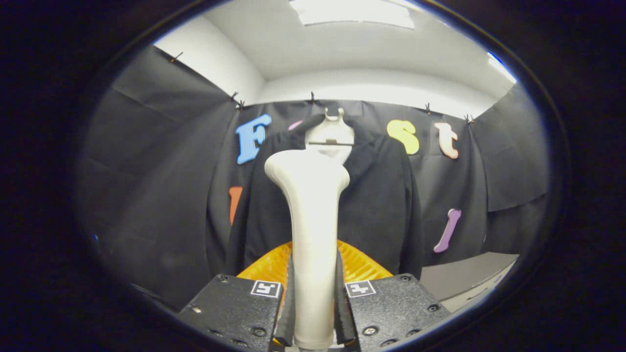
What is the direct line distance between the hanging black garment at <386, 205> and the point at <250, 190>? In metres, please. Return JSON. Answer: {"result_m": 0.326}
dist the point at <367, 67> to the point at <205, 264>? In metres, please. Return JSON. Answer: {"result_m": 2.556}
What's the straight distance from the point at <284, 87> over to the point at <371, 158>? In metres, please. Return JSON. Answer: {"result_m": 1.764}
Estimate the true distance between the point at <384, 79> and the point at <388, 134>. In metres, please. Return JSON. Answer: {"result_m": 1.008}
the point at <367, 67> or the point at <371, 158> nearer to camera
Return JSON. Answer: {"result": "point at <371, 158>"}
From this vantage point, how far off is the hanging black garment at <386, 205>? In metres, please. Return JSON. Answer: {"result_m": 0.308}
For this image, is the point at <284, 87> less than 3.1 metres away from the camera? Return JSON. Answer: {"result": true}
